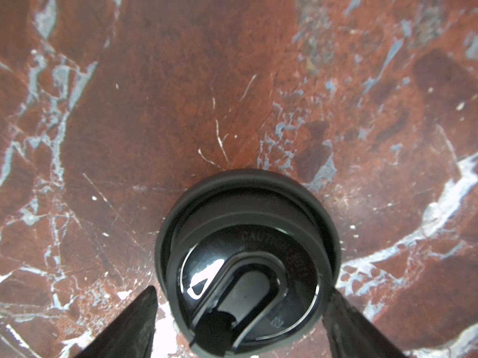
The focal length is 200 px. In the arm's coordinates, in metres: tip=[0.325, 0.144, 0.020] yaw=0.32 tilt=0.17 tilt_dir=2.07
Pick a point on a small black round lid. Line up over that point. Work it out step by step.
Small black round lid: at (248, 257)
Where the gripper would land: (239, 294)
Gap right in the image ≈ 0.003 m
Gap up in the image ≈ 0.025 m
Image right, in the arm's axes = (cos(yaw), sin(yaw)) = (cos(0.32), sin(0.32)) = (0.949, 0.315)
Image up, in the arm's axes = (-sin(yaw), cos(yaw)) = (-0.315, 0.949)
Move = gap right × image right + gap up × image up = 0.003 × (0.949, 0.315) + 0.025 × (-0.315, 0.949) = (-0.005, 0.025) m
Goal = tip + move = (0.325, 0.144) + (-0.005, 0.025) = (0.320, 0.169) m
Length of the move = √((-0.005)² + 0.025²) = 0.025 m
Lined up already (within 0.02 m)? 0.025 ≥ 0.02, so no
